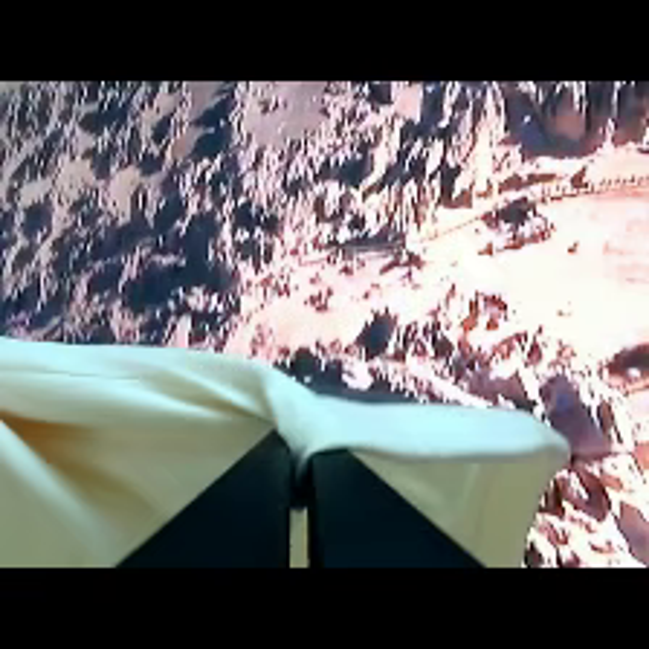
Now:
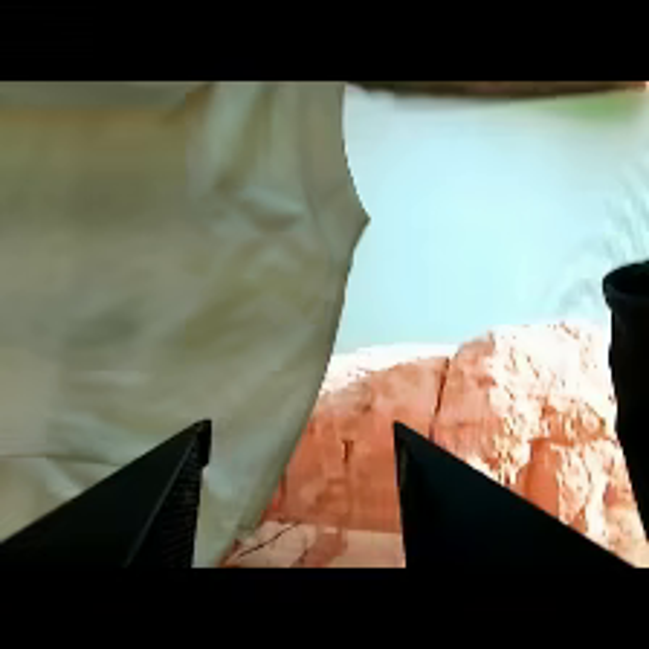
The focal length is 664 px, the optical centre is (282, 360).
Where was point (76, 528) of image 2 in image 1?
on the gripper
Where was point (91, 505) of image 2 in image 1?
on the gripper
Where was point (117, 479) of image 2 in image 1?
on the gripper
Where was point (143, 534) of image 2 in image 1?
on the gripper
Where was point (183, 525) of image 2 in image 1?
on the gripper
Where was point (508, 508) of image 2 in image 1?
on the gripper
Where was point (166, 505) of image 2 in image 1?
on the gripper
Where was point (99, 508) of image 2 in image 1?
on the gripper
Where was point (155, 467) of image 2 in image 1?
on the gripper
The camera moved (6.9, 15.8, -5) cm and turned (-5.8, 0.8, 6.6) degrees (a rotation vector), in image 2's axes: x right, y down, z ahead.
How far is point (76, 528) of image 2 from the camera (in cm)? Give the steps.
Match in image 1: it moves with the camera, so can't triangulate
Depth by eye: about 10.8 cm
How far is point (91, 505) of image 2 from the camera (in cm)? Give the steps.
Match in image 1: it moves with the camera, so can't triangulate
Depth by eye: about 11.6 cm
